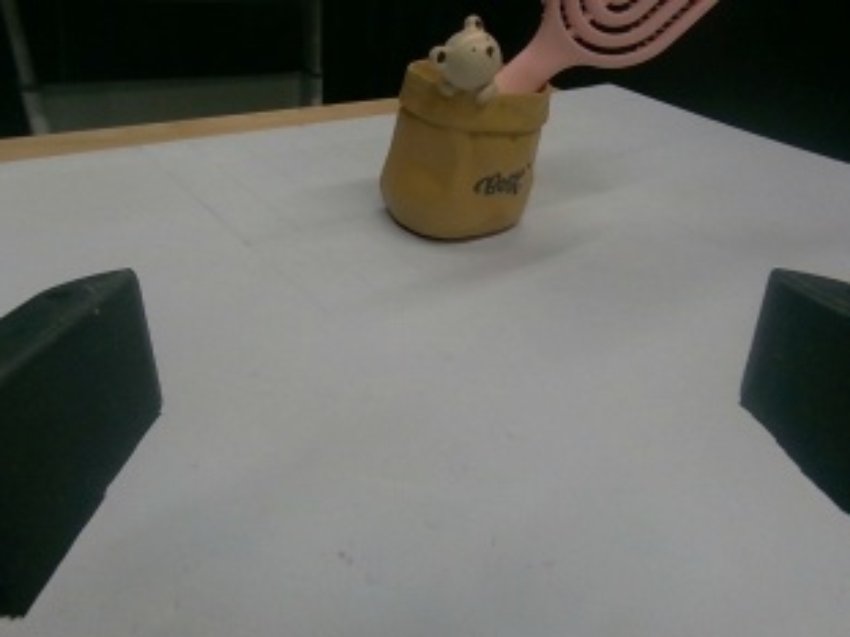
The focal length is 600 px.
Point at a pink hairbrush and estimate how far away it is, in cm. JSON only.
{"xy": [597, 34], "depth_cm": 28.8}
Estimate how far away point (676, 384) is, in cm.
24.0
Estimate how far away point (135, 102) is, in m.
1.593
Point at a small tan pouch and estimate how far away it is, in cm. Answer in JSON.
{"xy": [463, 151], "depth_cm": 29.0}
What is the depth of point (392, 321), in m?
0.253
